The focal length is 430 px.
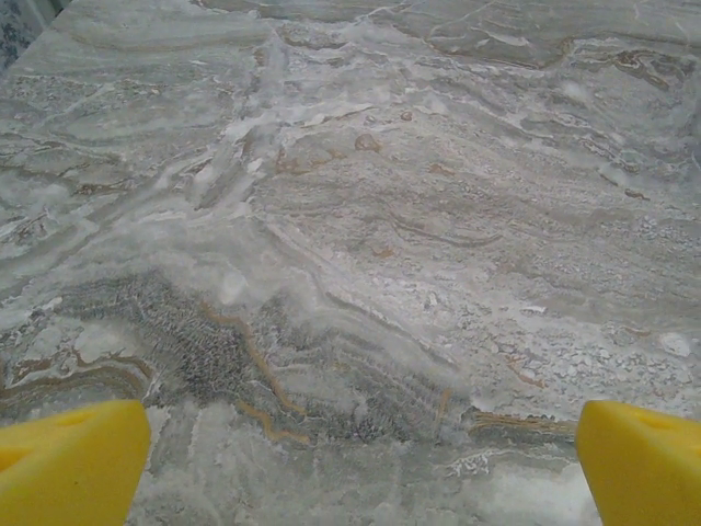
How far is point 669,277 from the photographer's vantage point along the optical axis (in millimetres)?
184

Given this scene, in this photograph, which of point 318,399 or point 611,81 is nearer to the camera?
point 318,399

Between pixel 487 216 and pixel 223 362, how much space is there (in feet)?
0.44

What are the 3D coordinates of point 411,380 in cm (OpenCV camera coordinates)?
(2.0, 4.3, 15.7)

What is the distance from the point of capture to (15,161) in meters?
0.23

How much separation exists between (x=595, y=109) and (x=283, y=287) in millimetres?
216

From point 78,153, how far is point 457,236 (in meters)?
0.21

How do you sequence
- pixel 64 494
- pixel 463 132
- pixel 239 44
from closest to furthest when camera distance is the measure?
pixel 64 494 → pixel 463 132 → pixel 239 44

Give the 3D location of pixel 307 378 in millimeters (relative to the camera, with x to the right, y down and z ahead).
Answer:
(-18, 42, 158)

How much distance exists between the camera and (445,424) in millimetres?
148

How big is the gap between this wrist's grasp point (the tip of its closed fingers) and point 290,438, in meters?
0.06

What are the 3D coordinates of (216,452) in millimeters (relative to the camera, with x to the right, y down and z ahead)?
(-47, 63, 143)

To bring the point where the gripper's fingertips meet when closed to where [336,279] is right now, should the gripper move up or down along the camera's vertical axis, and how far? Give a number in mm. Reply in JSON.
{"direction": "up", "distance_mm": 28}

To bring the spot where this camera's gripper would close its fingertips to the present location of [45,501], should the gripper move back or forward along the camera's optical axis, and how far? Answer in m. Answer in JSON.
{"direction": "back", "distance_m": 0.027}

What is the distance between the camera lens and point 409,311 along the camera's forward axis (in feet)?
0.57

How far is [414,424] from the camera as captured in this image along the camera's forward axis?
14.8 centimetres

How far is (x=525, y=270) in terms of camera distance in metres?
0.19

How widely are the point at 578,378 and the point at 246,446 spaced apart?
0.12 metres

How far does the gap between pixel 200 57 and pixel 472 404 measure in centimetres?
27.6

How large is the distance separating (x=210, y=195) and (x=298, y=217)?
4.7cm

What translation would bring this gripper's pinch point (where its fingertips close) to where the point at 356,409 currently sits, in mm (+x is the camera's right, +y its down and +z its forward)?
(-1, 16, 58)

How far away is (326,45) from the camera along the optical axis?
0.977 ft

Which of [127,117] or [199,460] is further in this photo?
[127,117]

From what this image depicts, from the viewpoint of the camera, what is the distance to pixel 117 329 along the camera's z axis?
16.9 cm

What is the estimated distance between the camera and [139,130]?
0.24m

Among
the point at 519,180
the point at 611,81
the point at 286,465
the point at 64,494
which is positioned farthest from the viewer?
the point at 611,81

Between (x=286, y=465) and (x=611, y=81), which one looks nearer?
(x=286, y=465)
